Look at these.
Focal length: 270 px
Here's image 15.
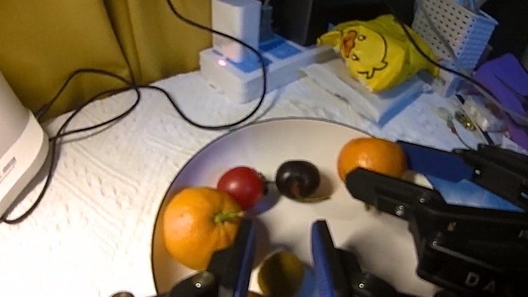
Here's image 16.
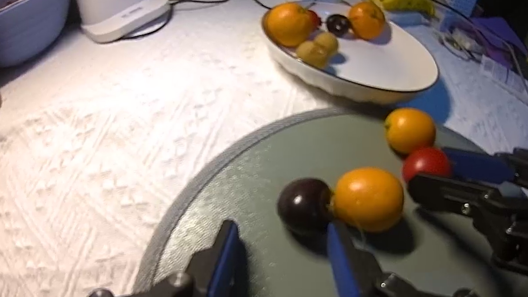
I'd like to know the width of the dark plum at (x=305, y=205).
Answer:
about 0.024 metres
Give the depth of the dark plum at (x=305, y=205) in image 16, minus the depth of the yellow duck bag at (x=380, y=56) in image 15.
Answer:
-0.108 metres
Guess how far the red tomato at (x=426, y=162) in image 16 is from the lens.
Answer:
about 0.147 metres
